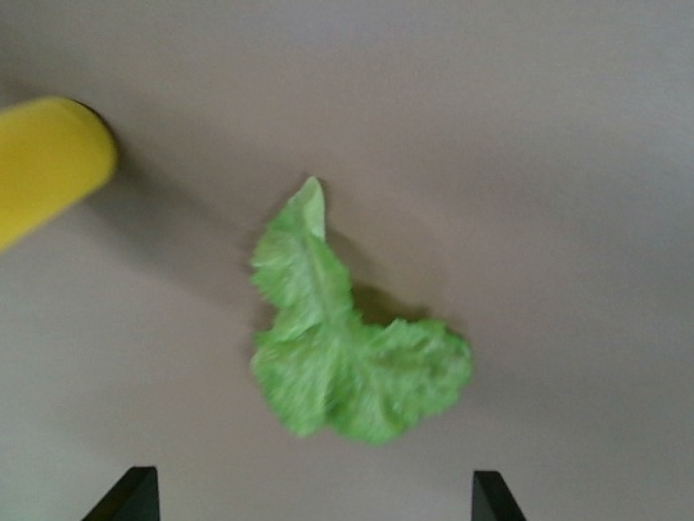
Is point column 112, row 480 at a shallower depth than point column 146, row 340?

Nope.

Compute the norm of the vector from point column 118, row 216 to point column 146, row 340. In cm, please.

8 centimetres.

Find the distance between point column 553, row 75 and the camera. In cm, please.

23 centimetres.

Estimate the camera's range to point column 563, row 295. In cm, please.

28 centimetres.

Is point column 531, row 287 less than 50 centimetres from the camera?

Yep.

